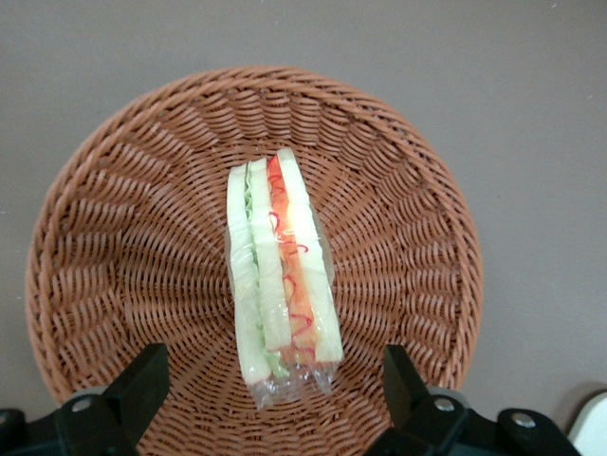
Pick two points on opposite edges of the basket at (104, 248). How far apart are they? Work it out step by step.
Physical size ≈ 28.9 cm
Edges: (27, 261), (481, 261)
Size in pixels = 481 - 27 = 454 px
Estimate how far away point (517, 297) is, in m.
0.310
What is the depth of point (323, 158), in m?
0.276
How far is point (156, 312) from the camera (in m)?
0.275
